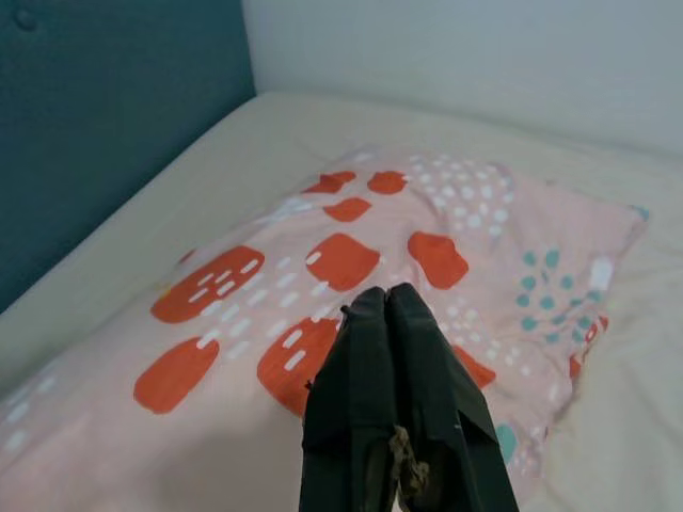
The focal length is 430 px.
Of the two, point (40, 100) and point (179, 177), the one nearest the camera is point (40, 100).
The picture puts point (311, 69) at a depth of 899 mm.
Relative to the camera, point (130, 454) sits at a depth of 252 mm.
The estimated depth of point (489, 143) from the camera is 787 mm.
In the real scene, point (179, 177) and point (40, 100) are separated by 236 mm, point to point.
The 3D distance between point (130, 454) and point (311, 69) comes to 820 mm.
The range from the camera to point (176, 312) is 324 mm.
